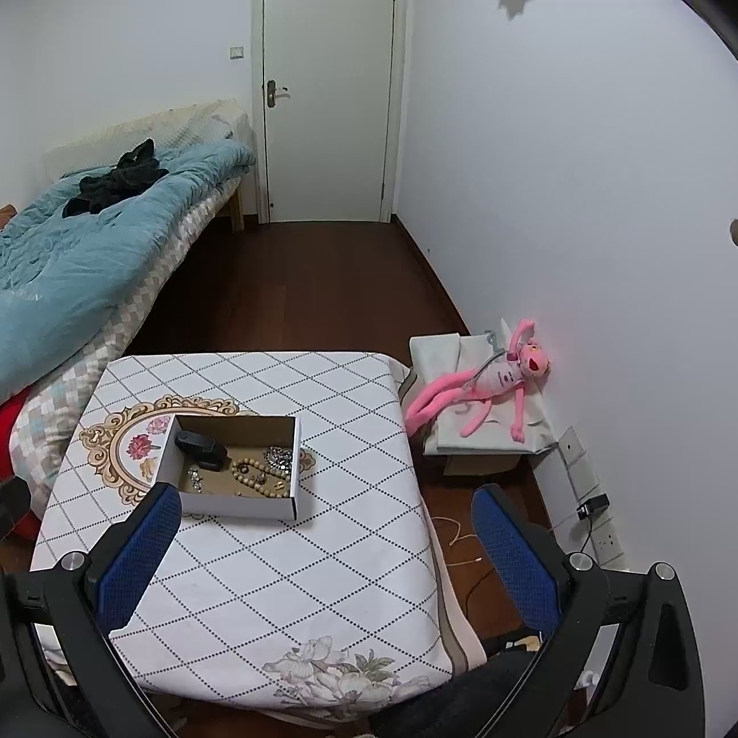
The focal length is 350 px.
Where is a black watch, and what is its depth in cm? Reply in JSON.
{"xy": [201, 446], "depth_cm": 44.9}
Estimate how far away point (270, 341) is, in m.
1.378
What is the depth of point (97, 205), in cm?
117.5
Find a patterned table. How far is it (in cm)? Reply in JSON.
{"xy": [271, 568], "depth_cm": 38.6}
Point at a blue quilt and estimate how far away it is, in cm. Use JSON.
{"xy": [44, 284], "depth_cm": 55.3}
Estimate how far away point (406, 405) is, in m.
0.725
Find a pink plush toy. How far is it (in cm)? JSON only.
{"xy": [492, 386], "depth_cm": 87.9}
